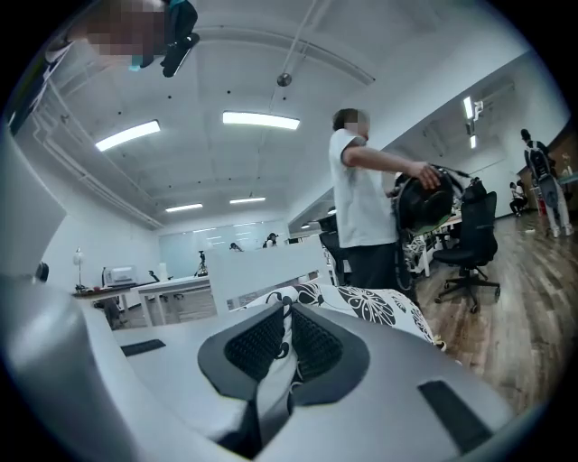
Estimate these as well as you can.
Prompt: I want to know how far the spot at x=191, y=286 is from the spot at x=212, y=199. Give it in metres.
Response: About 5.27 m.

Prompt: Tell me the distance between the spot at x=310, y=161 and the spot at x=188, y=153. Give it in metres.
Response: About 3.39 m.

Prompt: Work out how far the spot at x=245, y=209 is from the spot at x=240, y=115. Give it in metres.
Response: About 4.22 m.

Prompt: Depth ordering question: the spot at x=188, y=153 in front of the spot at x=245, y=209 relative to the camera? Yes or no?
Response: Yes.

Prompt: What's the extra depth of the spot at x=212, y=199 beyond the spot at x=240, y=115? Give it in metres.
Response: About 3.64 m.

